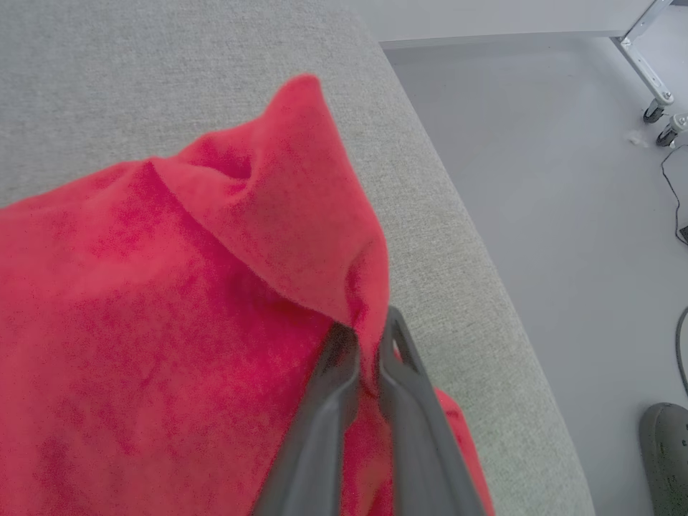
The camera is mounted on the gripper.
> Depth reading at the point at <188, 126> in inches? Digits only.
8.4
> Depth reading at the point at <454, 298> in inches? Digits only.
7.6
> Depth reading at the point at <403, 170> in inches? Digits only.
9.1
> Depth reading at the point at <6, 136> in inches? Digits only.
7.6
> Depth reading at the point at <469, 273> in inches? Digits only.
7.9
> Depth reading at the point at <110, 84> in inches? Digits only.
8.6
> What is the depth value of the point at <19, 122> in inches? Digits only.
7.7
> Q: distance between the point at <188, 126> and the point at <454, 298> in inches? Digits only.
7.3
